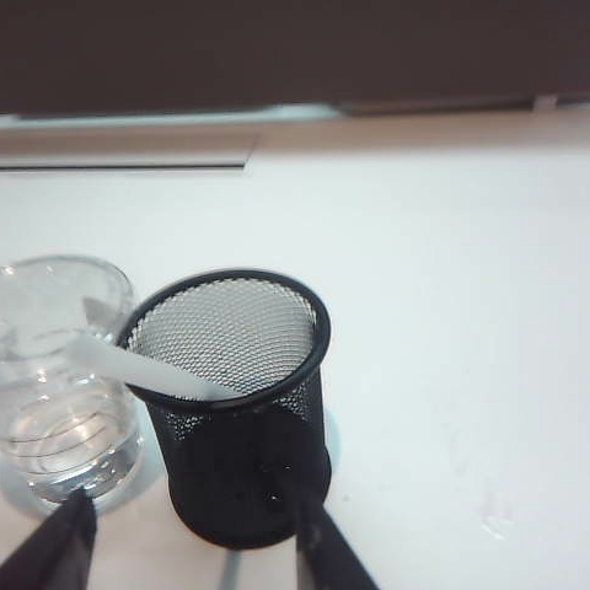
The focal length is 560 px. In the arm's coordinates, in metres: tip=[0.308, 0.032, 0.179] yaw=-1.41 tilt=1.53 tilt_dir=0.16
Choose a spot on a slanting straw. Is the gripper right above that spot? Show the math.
Slanting straw: pixel (146, 366)
Spot straight below the gripper: below the picture
Error right in the picture ≈ -0.040 m
Error up in the picture ≈ 0.110 m
Picture right, in the arm's axes = (cos(yaw), sin(yaw)) = (cos(-1.41), sin(-1.41)) = (0.160, -0.987)
Picture up, in the arm's axes = (-sin(yaw), cos(yaw)) = (0.987, 0.160)
Move = error right × picture right + error up × picture up = -0.040 × (0.160, -0.987) + 0.110 × (0.987, 0.160) = (0.102, 0.057) m
Target = tip + move = (0.308, 0.032) + (0.102, 0.057) = (0.410, 0.089) m
Distance to move = √(0.102² + 0.057²) = 0.117 m
Lined up (within 0.02 m)? 0.117 ≥ 0.02, so no
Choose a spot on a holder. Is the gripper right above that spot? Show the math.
Holder: pixel (237, 419)
Spot straight below the gripper: below the picture
Error right in the picture ≈ -0.003 m
Error up in the picture ≈ 0.092 m
Picture right, in the arm's axes = (cos(yaw), sin(yaw)) = (cos(-1.41), sin(-1.41)) = (0.160, -0.987)
Picture up, in the arm's axes = (-sin(yaw), cos(yaw)) = (0.987, 0.160)
Move = error right × picture right + error up × picture up = -0.003 × (0.160, -0.987) + 0.092 × (0.987, 0.160) = (0.090, 0.018) m
Target = tip + move = (0.308, 0.032) + (0.090, 0.018) = (0.398, 0.050) m
Distance to move = √(0.090² + 0.018²) = 0.092 m
Lined up (within 0.02 m)? 0.092 ≥ 0.02, so no
